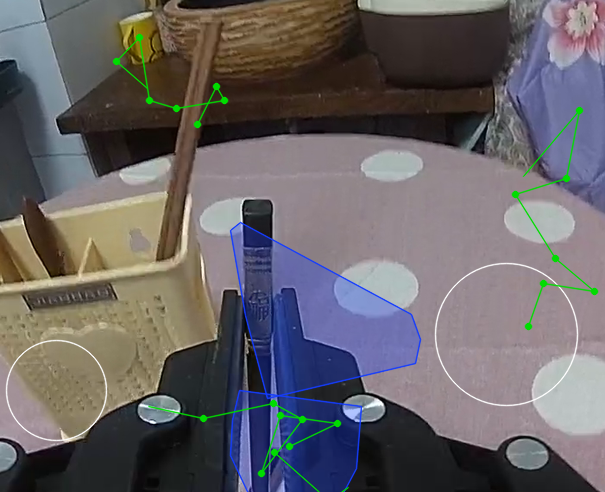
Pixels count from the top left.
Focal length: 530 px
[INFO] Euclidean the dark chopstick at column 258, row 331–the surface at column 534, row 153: 72.9 cm
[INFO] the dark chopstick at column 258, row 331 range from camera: 12.4 cm
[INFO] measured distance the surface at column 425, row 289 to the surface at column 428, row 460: 37.0 cm
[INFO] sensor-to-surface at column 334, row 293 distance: 44.5 cm
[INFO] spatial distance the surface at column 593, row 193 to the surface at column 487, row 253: 35.5 cm
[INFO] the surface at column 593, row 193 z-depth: 68.5 cm
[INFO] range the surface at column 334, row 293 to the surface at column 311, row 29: 53.0 cm
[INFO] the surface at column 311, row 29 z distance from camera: 80.6 cm
